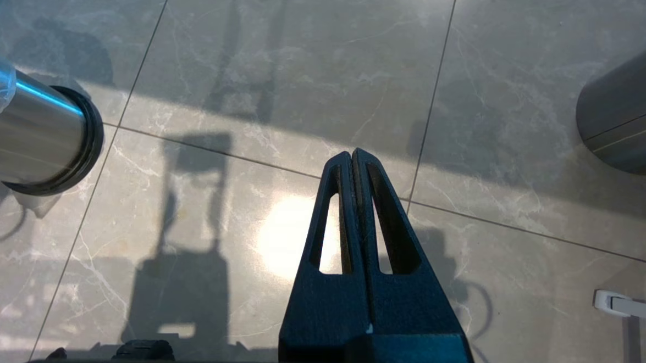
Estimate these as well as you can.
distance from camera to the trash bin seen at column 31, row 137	0.57m
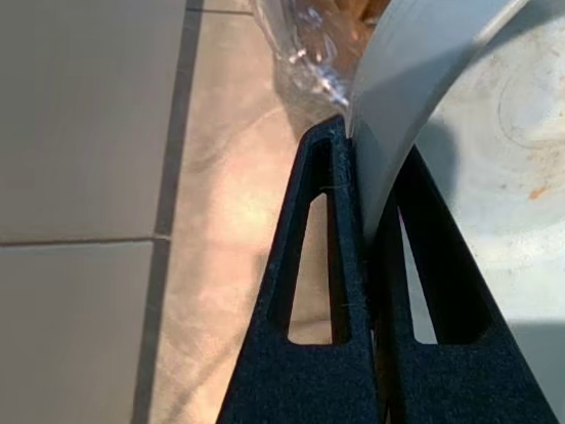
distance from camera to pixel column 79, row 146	0.43m
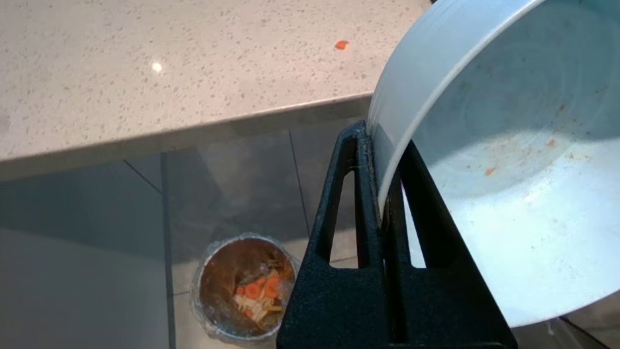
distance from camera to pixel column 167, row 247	1.18m
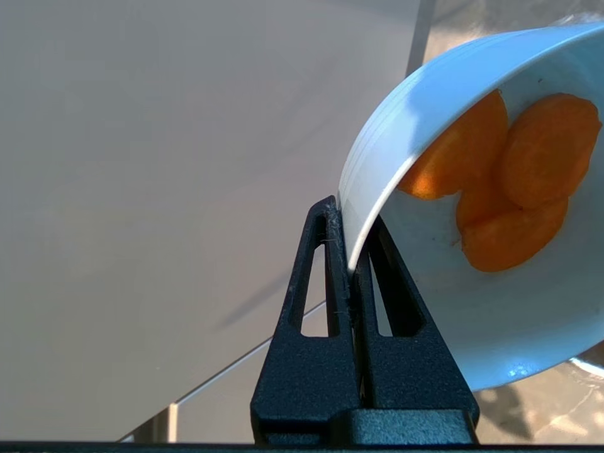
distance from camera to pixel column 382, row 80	0.44m
